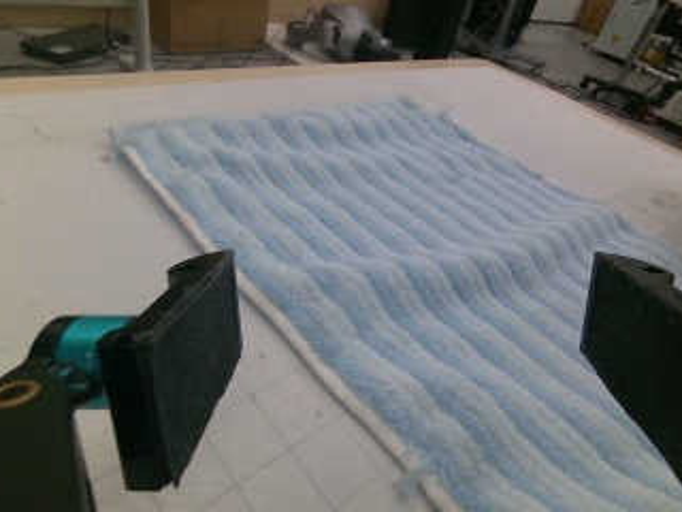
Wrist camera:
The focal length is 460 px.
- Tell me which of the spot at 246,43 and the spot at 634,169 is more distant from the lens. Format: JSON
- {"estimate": "spot at 246,43"}
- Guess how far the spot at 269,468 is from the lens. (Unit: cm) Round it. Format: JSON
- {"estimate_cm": 14}
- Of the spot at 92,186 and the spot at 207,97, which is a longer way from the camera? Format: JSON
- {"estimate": "spot at 207,97"}
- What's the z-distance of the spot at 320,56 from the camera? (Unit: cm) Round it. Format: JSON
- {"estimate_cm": 229}
